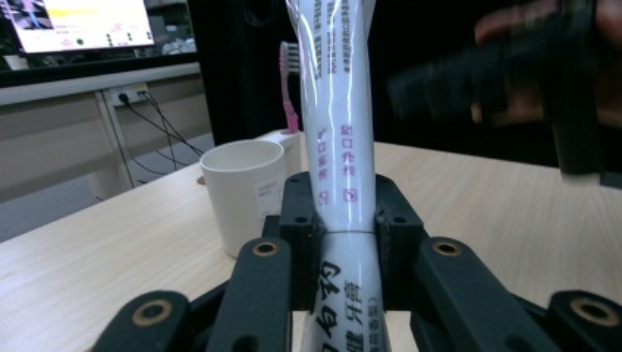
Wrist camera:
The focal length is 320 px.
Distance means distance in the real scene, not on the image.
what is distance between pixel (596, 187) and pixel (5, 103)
1625 mm

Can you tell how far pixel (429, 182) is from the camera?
422 mm

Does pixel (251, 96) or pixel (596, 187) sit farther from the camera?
pixel (251, 96)

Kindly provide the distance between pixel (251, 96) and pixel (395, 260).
1371 mm

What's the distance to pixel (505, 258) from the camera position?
280 mm

